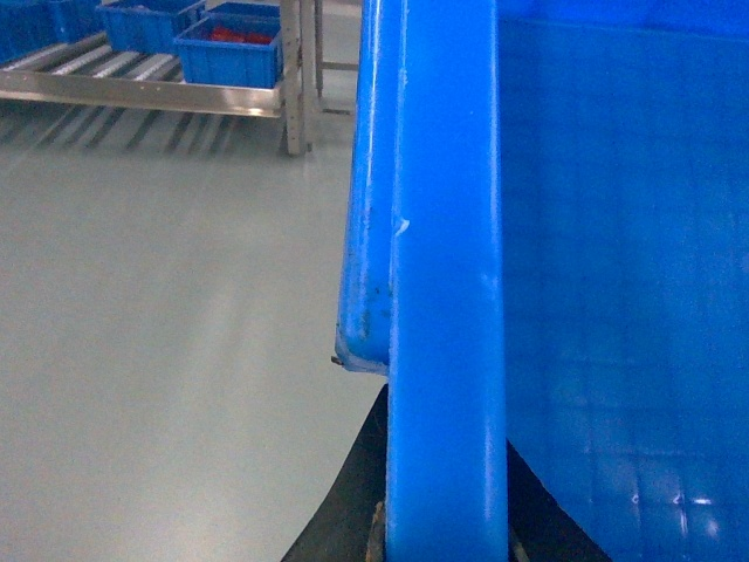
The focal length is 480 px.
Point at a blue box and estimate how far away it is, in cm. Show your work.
Location: (228, 56)
Edge pixels: (176, 45), (281, 54)
Apparent size = √((281 - 176)² + (54 - 45)²) = 105 px
Real size ≈ 35.5 cm
Depth = focal length × real size / apparent size = 480 × 35.5 / 105 = 162.3 cm
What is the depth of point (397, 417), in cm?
6.2
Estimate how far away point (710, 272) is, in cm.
24.8
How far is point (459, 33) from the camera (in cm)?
7.7
